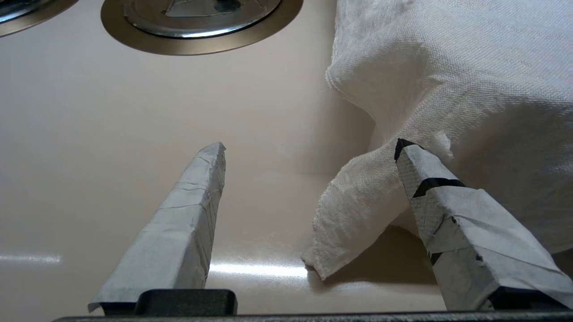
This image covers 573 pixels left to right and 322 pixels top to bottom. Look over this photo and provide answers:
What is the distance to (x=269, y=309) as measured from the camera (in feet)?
0.590

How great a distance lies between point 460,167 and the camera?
0.128 meters

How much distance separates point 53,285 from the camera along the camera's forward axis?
0.184m

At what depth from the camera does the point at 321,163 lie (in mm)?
231

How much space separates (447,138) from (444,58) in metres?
0.033

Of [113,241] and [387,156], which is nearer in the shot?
[387,156]

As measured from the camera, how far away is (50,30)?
34.2cm

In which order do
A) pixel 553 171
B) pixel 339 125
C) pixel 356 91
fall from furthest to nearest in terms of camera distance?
pixel 339 125
pixel 356 91
pixel 553 171

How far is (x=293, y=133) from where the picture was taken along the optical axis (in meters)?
0.248

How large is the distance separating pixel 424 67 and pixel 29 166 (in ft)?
0.974

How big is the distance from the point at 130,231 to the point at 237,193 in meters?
0.080

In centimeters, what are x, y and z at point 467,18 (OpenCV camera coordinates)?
(8.0, -6.5, 12.7)

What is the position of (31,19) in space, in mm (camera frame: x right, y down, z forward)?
(-320, -179, 354)

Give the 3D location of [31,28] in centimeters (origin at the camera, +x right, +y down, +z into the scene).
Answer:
(-31.3, -16.4, 34.5)

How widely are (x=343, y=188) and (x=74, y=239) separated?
19.0cm

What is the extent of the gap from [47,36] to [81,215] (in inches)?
10.31

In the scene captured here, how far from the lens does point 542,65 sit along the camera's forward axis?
106 mm

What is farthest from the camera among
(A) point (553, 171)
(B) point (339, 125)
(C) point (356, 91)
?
(B) point (339, 125)

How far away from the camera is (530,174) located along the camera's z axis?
12.0 centimetres

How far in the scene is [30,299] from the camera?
0.180 meters

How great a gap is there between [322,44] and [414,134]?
8.80 inches

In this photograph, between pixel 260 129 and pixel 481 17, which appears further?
pixel 260 129

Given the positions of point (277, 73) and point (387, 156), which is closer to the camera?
point (387, 156)
